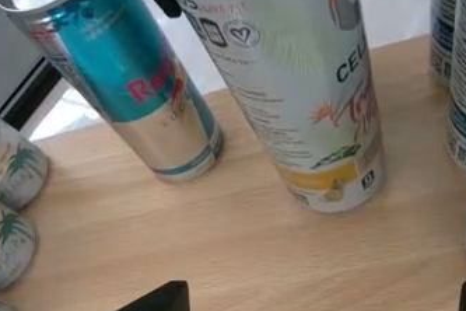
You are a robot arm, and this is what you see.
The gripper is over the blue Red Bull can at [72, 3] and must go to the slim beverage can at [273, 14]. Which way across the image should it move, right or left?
right
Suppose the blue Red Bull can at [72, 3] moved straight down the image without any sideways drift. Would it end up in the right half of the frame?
no
